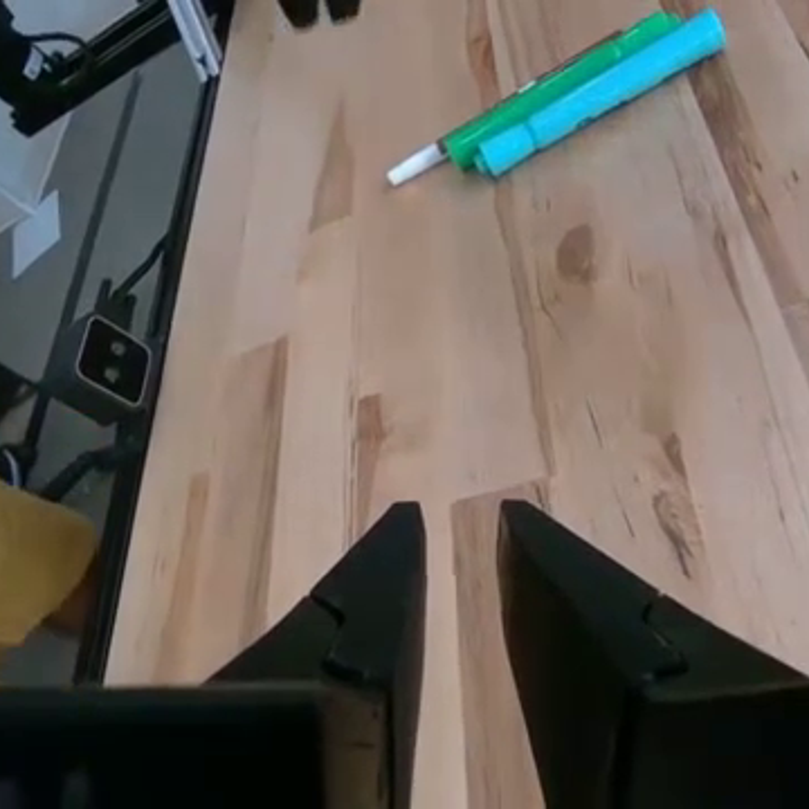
Q: Does the green marker at x=457, y=147 sit sideways between the teal marker at x=695, y=41 and the image's right edge?
A: No.
Q: Tapping the green marker at x=457, y=147 on its left side as the camera sees it: will that move the green marker at x=457, y=147 away from the teal marker at x=695, y=41?
A: No.
